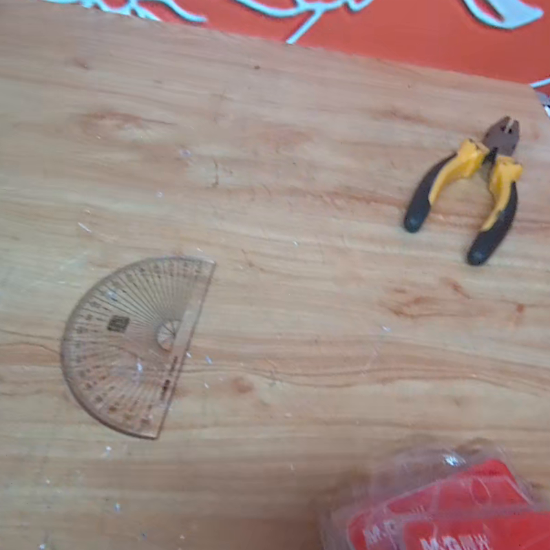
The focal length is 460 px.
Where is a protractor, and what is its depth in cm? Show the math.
Pixel: (133, 319)
Opposite edges: (70, 315), (186, 352)
Span in pixels = sqrt((186 - 70)^2 + (352 - 315)^2) = 122 px
Actual span: about 5.7 cm
Depth = focal length * actual span / span in pixels = 460 * 5.7 / 122 = 21.5 cm
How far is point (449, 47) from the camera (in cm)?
47.6
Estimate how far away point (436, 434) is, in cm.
21.6
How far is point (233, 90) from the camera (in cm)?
36.4
